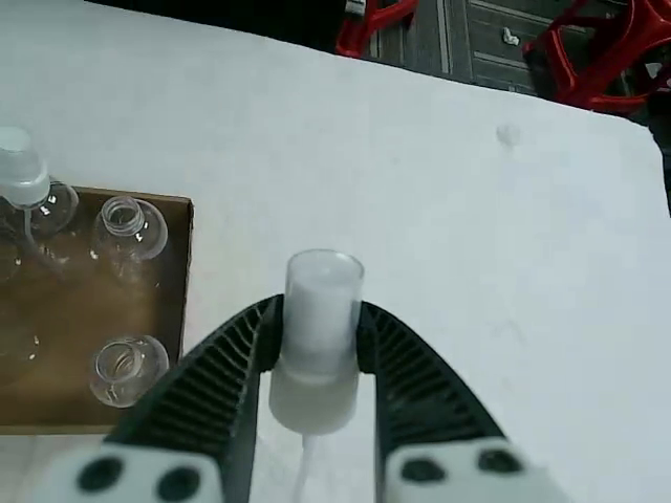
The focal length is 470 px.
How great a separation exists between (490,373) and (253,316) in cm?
33.5

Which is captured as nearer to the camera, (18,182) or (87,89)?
(18,182)

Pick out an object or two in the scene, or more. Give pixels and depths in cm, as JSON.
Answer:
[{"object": "table", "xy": [472, 262], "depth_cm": 45.2}]

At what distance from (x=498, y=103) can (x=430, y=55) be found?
1.151 meters

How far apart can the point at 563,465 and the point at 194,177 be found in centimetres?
39.8

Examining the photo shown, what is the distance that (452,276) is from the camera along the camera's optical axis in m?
0.441

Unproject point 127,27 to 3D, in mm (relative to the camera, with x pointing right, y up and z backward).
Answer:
(-215, 219, -463)

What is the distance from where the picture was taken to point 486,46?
167.4cm

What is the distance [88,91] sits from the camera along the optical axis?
1.385 feet

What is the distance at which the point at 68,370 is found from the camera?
338mm

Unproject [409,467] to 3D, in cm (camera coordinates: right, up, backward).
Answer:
(1.0, -3.6, -7.9)

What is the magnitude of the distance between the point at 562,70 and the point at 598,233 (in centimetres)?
133.7

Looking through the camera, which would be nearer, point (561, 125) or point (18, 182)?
point (18, 182)

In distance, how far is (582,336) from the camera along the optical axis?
44.9 cm

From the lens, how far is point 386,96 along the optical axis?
0.508 meters

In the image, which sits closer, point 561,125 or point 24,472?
point 24,472

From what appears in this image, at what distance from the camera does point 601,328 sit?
1.502 ft

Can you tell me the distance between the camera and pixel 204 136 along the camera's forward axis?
1.425ft
